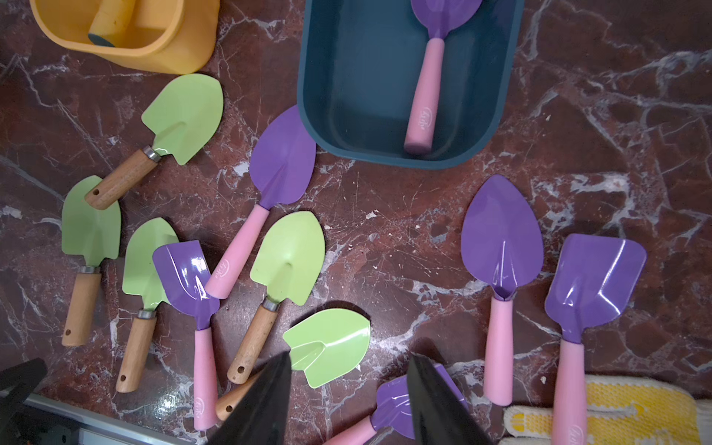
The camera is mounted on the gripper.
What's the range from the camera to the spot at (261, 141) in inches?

10.8 in

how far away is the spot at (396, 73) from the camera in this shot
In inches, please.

10.2 in

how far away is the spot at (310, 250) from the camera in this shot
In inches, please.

11.1 in

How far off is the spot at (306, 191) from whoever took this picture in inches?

11.2 in

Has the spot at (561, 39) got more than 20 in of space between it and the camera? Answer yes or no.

no

